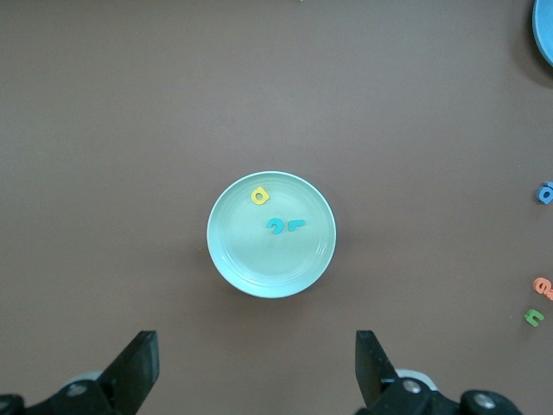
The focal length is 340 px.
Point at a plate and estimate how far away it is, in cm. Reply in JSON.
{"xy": [271, 225], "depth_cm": 52.9}
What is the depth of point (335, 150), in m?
0.523
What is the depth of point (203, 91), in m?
0.510
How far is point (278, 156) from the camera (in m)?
0.523
